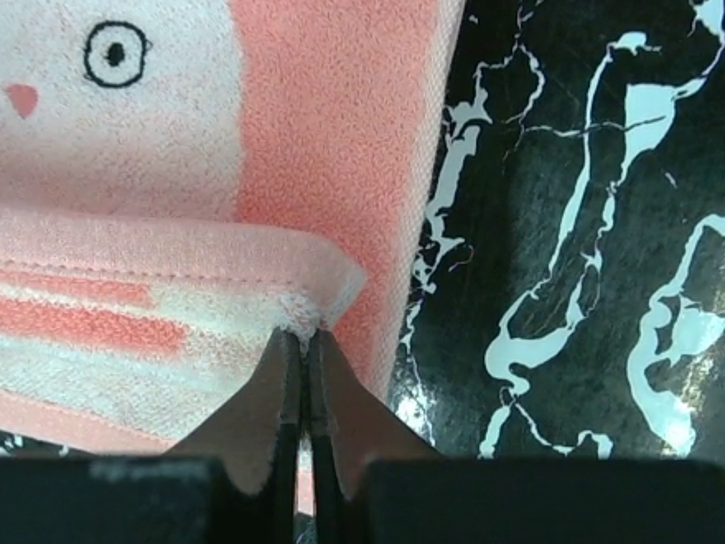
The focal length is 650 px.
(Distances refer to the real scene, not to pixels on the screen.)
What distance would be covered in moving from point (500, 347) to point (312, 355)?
0.281 ft

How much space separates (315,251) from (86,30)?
0.098m

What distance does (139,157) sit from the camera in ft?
0.595

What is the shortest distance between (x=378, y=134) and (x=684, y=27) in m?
0.084

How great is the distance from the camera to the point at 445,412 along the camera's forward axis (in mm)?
204

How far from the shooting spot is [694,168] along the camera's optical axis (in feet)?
0.590

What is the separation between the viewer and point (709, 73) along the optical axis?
174mm

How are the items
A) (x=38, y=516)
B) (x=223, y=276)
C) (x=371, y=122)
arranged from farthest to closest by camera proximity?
(x=371, y=122)
(x=223, y=276)
(x=38, y=516)

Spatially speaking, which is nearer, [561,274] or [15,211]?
[15,211]

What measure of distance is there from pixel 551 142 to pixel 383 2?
60 millimetres

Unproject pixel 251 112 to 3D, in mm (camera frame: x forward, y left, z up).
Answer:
(175, 31, 44)

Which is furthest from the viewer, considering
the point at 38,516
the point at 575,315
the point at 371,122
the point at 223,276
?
the point at 575,315

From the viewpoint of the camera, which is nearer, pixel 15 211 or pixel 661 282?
pixel 15 211

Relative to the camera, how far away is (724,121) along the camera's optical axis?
0.578 feet

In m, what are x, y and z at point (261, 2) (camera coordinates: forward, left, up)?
(0.170, 0.027, 0.072)

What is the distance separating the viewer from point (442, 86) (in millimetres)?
167

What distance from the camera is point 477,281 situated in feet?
0.634

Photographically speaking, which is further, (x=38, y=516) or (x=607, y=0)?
(x=607, y=0)

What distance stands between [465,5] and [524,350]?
0.100 metres

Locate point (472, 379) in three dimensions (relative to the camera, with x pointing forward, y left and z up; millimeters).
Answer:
(200, -33, -33)

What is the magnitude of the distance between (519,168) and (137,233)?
105 mm

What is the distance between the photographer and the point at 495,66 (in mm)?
179

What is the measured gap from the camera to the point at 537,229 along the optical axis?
18.8cm
